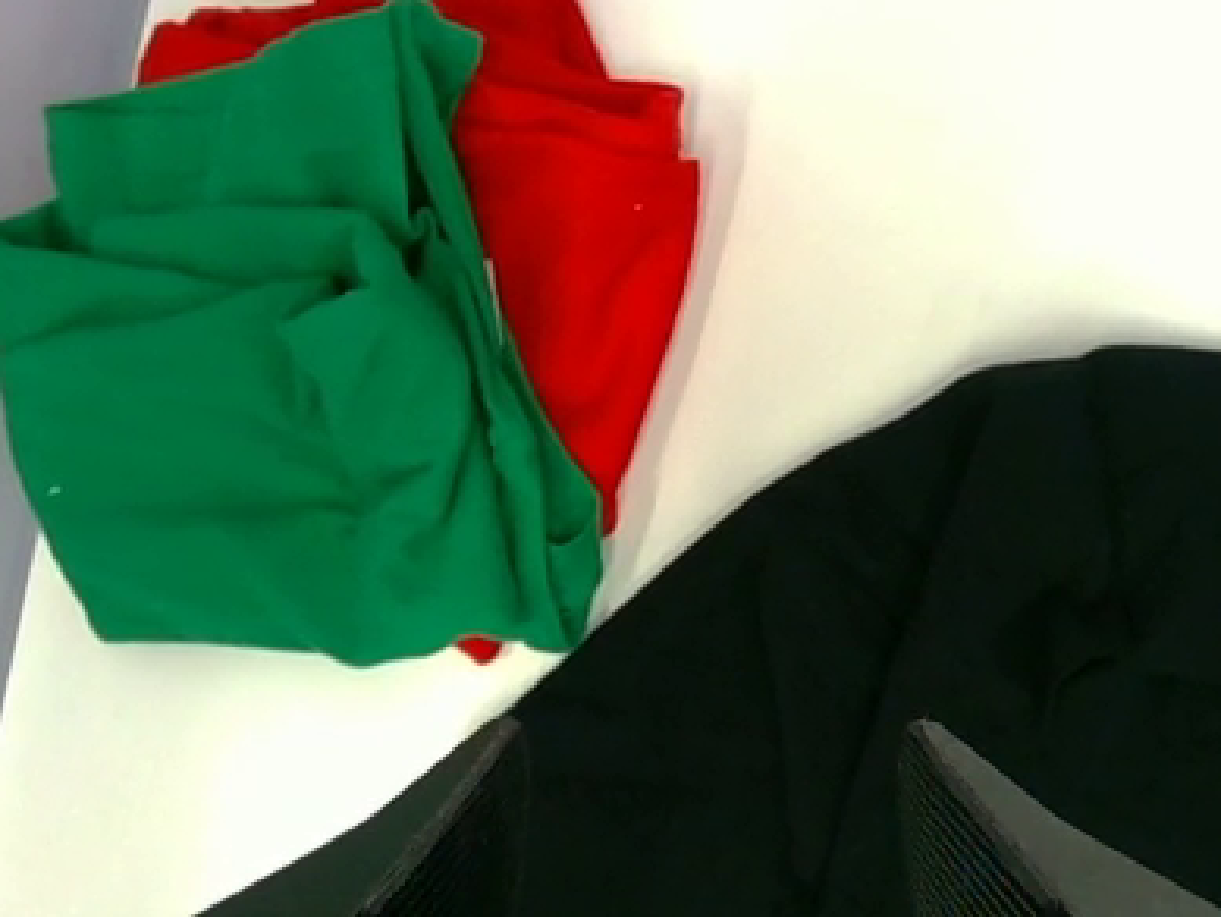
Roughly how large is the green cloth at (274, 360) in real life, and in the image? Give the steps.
Actual size ~ 21.1 cm
Endpoints: (202, 75), (351, 659)
Apparent size = sqrt((351 - 202)**2 + (659 - 75)**2) = 603 px
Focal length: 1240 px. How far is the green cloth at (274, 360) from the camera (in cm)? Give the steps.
Distance from the camera = focal length * actual size / apparent size = 1240 * 21.1 / 603 = 43.4 cm
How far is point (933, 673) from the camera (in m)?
0.423
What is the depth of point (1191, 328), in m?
0.422
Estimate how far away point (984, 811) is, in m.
0.113
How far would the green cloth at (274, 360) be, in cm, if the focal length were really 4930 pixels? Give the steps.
Distance from the camera = focal length * actual size / apparent size = 4930 * 21.1 / 603 = 172.5 cm
